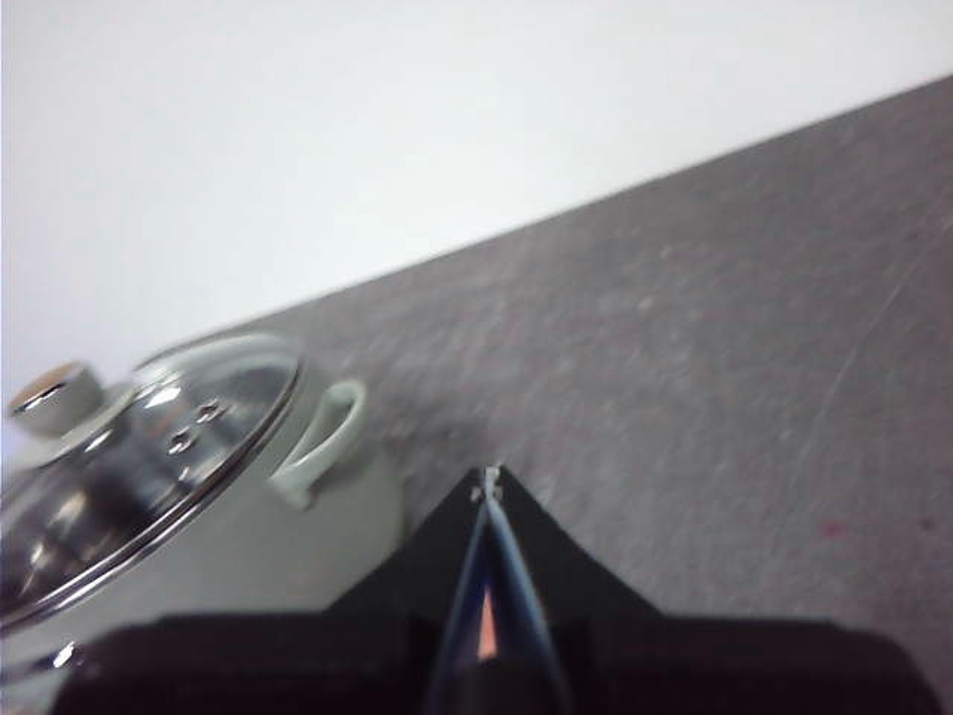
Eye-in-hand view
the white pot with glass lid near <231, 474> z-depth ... 12 inches
